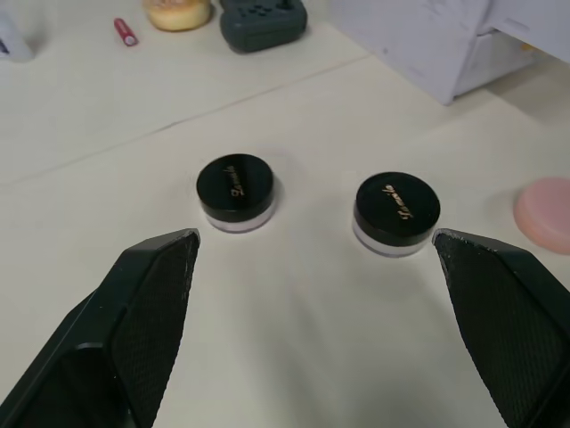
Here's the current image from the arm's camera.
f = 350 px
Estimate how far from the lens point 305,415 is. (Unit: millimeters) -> 167 mm
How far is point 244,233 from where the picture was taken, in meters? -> 0.240 m
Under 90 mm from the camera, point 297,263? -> no
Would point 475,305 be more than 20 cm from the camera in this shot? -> no
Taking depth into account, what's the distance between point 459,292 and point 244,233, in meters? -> 0.168 m
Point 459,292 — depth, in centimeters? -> 8.8 cm
